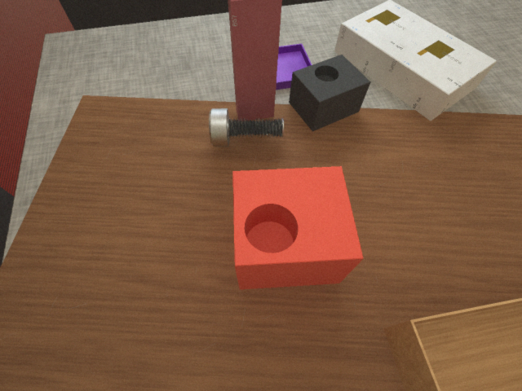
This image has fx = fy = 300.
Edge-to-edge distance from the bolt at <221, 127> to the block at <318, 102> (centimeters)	3.1 centimetres
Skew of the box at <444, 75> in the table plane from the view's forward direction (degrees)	39 degrees
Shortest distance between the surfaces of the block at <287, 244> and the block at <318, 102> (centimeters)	9.2 centimetres
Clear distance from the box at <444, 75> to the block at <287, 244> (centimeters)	16.9 centimetres
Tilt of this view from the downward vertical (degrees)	30 degrees
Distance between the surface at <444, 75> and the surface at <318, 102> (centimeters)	14.5 centimetres
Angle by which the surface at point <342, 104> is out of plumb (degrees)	0 degrees
